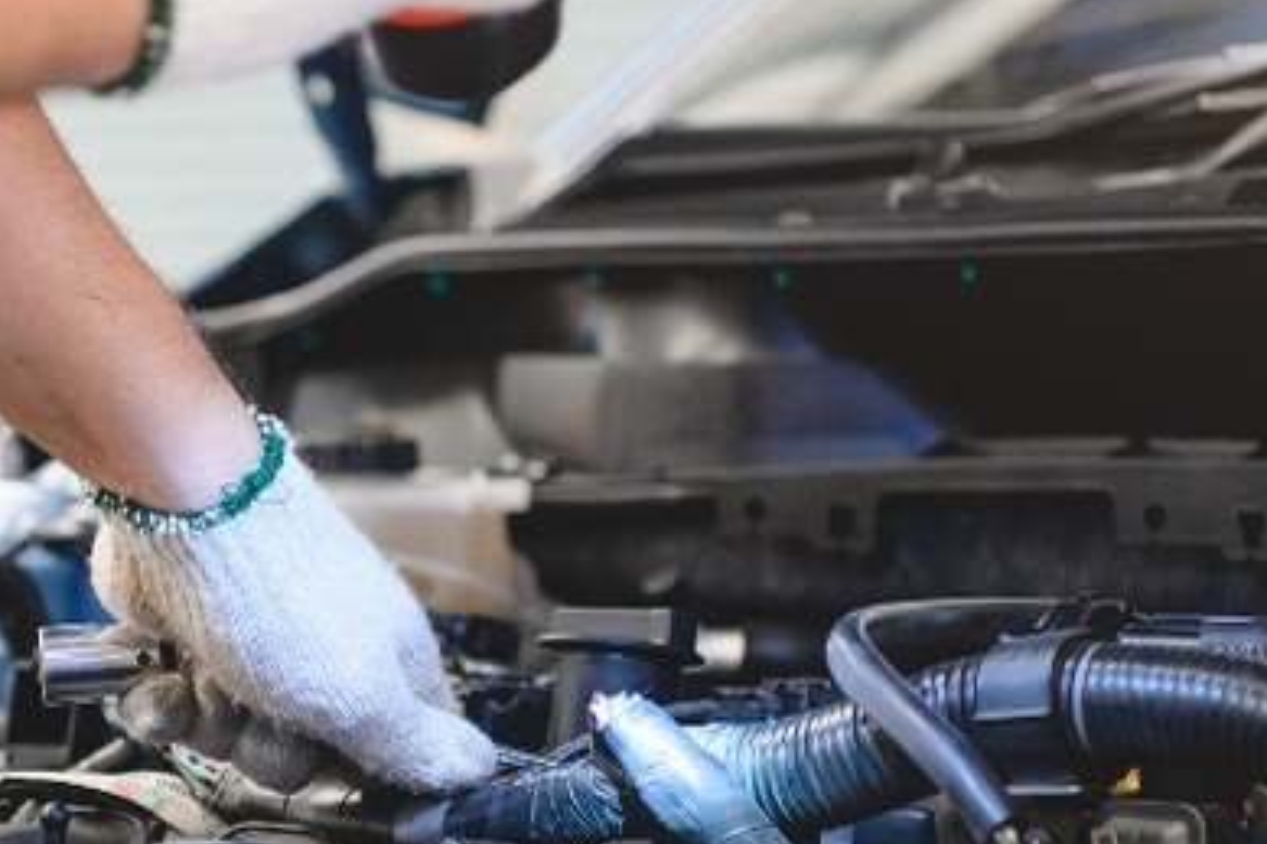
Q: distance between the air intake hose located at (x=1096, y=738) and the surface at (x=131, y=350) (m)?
roughly 0.37 m

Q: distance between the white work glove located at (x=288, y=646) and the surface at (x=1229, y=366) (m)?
roughly 0.48 m

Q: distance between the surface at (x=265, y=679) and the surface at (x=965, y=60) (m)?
roughly 0.65 m

